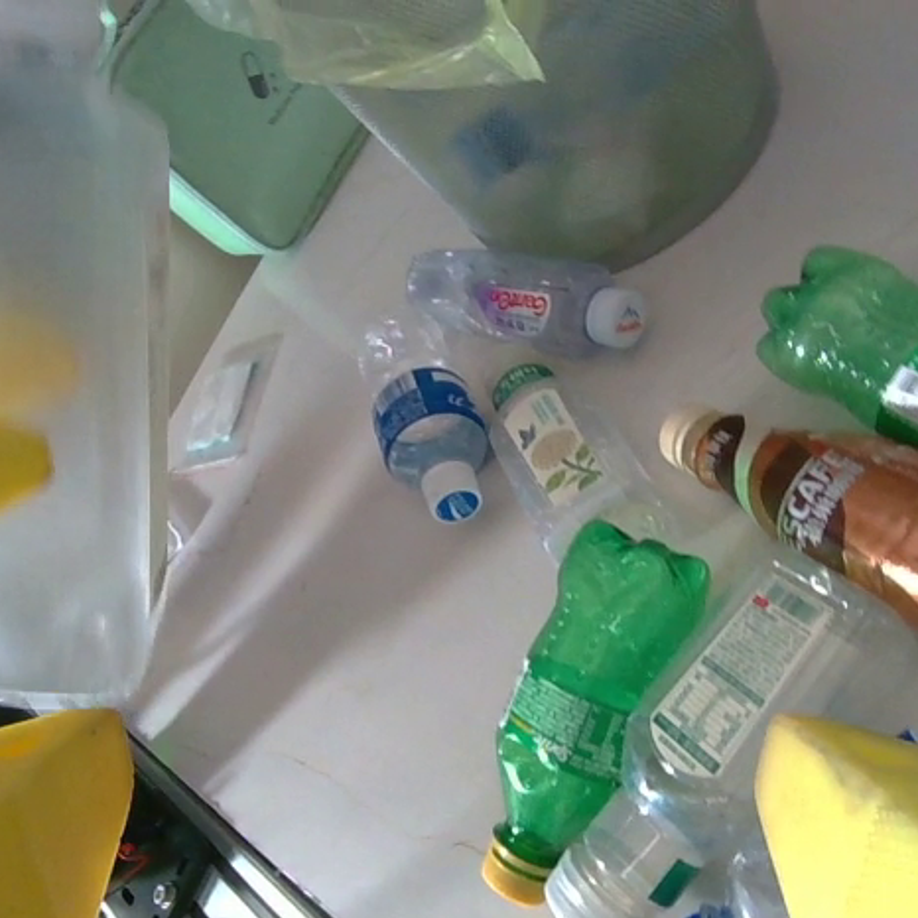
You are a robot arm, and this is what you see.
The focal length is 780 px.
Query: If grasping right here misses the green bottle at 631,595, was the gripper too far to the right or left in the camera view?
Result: Left.
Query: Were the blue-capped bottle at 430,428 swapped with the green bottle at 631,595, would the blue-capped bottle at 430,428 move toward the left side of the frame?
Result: No.
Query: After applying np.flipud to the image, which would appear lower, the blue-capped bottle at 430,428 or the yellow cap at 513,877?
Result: The blue-capped bottle.
